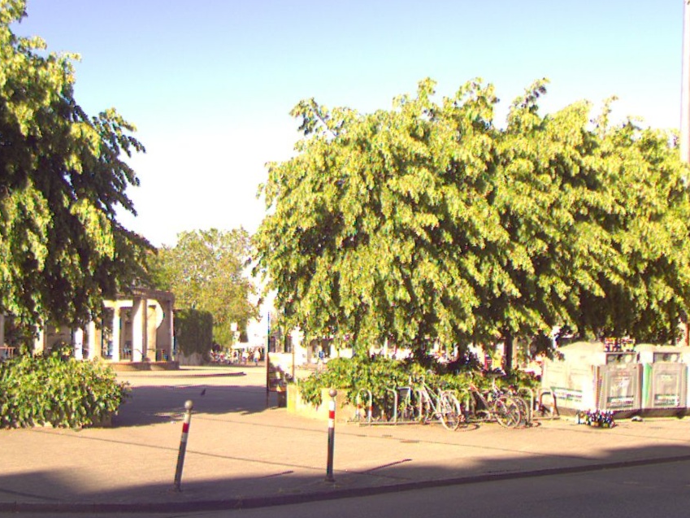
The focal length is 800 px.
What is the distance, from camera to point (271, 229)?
17857 millimetres

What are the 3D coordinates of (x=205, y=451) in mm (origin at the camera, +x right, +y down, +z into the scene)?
(-1951, 2582, 10888)

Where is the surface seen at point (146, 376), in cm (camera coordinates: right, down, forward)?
(-668, 380, 2615)

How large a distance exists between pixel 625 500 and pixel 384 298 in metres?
8.65

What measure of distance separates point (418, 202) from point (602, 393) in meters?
5.68

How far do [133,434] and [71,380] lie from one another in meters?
1.95

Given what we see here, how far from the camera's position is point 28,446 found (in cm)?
1041

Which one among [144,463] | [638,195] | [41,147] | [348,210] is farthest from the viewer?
[638,195]

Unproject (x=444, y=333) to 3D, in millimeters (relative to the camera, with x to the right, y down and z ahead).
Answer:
(1958, 1463, 16473)

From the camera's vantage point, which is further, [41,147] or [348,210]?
[348,210]

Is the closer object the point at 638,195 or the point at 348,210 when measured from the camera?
the point at 348,210

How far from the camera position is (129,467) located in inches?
366

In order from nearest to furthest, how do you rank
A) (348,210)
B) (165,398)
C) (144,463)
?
1. (144,463)
2. (348,210)
3. (165,398)

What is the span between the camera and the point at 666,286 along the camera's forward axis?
20.1m

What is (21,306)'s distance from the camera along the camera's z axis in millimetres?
13512

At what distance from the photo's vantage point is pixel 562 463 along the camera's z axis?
1167cm

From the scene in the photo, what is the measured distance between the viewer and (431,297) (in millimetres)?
16348

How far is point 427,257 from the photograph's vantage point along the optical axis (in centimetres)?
1617

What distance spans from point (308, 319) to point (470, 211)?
12.4 feet

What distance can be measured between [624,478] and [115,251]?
9032mm

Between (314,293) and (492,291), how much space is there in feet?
13.3

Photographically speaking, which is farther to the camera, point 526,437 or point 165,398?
point 165,398

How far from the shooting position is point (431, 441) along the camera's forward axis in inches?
504
